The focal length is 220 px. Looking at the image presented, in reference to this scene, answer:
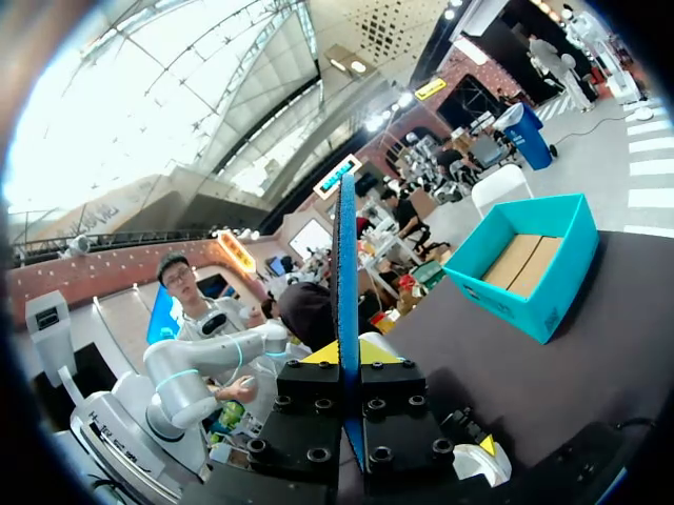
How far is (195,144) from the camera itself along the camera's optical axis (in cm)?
358.9

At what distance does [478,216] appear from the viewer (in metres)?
2.683

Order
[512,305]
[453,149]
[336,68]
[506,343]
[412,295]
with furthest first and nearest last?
[336,68]
[453,149]
[412,295]
[506,343]
[512,305]

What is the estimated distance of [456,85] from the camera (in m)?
4.205

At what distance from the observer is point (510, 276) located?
20.35 inches

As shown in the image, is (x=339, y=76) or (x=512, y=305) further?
(x=339, y=76)

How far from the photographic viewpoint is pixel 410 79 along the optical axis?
4.799m

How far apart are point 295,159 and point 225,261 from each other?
3.821 metres

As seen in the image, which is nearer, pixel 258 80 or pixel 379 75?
pixel 258 80

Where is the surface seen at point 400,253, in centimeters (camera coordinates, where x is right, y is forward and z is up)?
(62.2, 278.2, 7.5)

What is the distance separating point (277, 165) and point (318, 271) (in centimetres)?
487.8

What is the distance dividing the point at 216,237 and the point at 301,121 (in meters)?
4.176

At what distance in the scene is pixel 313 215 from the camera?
715.7 centimetres

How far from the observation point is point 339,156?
22.712 feet

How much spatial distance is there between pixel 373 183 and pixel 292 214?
2.862m

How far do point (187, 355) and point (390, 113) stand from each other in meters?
7.553

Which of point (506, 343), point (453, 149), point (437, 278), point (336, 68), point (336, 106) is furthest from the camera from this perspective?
point (336, 106)

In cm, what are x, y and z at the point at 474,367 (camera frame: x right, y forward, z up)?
(28.3, 41.1, -25.1)

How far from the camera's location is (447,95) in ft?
14.732

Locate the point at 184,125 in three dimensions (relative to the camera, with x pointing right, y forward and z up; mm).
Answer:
(-3484, 3001, 2783)

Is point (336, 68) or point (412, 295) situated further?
point (336, 68)

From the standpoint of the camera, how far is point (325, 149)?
676.3 centimetres

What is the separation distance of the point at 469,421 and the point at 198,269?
458.9 cm
